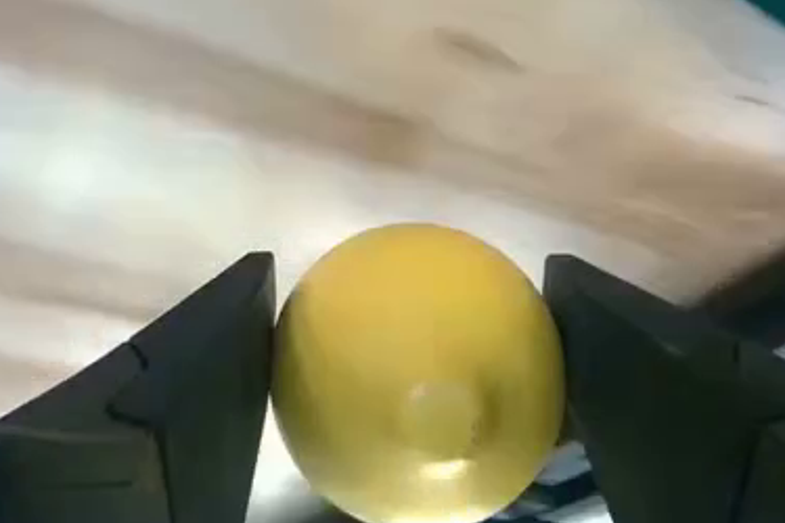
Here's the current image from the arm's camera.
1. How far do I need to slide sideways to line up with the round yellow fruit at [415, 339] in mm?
left: 4
